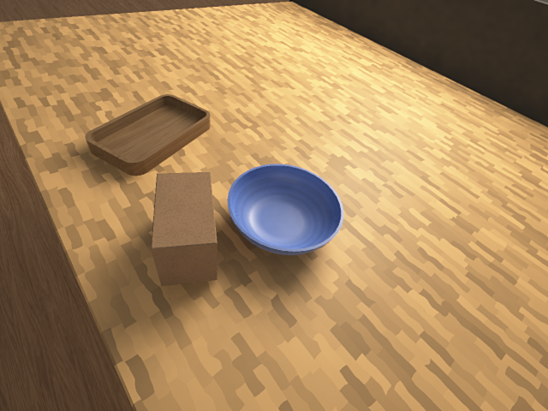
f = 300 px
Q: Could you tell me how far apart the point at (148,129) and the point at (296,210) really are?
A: about 24.9 centimetres
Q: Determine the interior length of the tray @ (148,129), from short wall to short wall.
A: about 14.7 centimetres
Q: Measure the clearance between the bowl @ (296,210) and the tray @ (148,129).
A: about 11.7 centimetres
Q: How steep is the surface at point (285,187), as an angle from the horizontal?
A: about 38°
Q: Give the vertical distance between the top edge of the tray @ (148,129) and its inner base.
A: about 1.6 centimetres
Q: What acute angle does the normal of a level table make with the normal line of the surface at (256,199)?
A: about 29°
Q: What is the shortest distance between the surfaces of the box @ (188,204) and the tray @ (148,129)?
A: about 7.5 centimetres
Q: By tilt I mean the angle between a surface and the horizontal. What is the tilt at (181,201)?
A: about 0°
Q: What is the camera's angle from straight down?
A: about 43°
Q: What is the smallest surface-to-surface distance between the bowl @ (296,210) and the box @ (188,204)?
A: about 1.6 centimetres
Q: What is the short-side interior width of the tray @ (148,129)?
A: about 8.3 centimetres
